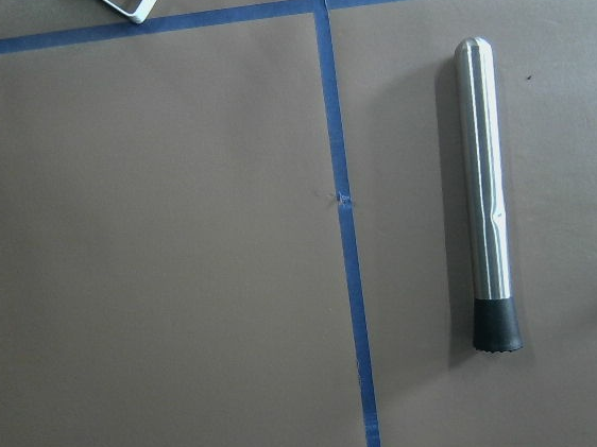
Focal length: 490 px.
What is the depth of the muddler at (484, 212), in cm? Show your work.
Actual size ~ 20.8 cm
Opposite edges: (467, 39), (498, 352)
Size in pixels = sqrt((498 - 467)**2 + (352 - 39)**2) = 315 px
Distance = focal length * actual size / size in pixels = 490 * 20.8 / 315 = 32.4 cm
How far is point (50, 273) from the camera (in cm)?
34.8
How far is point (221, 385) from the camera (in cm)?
35.5
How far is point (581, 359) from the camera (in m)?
0.355
